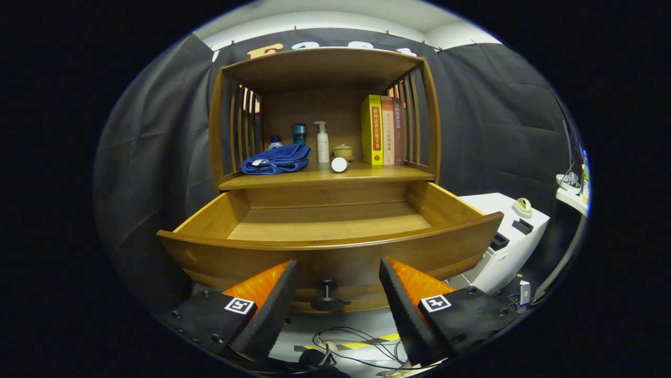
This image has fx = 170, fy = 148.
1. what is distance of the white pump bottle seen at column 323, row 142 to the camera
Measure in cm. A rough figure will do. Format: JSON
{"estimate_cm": 63}
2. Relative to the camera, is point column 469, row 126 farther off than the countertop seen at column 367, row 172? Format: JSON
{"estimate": true}
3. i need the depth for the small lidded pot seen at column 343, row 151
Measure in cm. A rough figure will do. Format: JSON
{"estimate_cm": 61}
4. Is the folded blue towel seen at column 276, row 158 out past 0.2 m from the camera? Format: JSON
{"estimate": true}
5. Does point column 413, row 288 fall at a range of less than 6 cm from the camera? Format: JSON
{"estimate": false}
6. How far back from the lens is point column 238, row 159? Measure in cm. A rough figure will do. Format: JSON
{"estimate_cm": 48}
